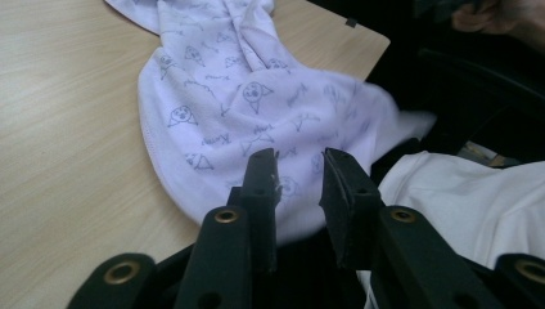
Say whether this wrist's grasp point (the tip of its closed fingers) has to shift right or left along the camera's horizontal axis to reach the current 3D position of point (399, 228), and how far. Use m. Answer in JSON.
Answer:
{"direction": "right", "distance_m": 0.020}

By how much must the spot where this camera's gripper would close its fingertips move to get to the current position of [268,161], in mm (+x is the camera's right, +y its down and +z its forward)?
(-11, -5, -13)

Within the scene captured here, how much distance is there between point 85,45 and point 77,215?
0.213 m

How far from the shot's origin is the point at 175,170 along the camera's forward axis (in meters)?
0.200

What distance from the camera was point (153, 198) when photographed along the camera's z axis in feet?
0.659

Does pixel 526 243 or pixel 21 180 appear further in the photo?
pixel 526 243

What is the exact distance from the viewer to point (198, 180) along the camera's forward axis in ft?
0.651

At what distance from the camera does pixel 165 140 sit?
0.215m

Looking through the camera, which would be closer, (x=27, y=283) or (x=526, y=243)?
(x=27, y=283)

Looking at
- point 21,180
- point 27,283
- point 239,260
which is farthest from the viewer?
point 21,180

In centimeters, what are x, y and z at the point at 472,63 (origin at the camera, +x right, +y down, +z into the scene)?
(27.4, -12.5, 38.0)

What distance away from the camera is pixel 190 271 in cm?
5.4

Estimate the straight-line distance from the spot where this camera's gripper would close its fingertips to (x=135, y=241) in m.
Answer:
0.127

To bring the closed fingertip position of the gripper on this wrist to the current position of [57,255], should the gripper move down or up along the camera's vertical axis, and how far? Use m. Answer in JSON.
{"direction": "down", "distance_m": 0.051}

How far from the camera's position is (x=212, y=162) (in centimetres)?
20.7

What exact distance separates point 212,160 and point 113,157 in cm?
7.9

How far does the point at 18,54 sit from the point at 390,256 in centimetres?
35.5

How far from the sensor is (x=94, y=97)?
0.253 m

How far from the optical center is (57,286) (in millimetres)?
152

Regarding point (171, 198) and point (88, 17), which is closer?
point (171, 198)

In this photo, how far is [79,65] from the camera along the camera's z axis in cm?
27.6

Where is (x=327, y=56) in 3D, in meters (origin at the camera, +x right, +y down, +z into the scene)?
(0.085, -0.154, 0.435)

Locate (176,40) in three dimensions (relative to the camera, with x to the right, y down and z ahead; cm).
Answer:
(-10.8, -12.9, 31.4)

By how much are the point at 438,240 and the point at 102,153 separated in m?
0.228

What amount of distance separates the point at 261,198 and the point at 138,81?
0.240 meters

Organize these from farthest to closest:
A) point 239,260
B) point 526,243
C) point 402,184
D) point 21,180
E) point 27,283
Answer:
point 402,184 → point 526,243 → point 21,180 → point 27,283 → point 239,260
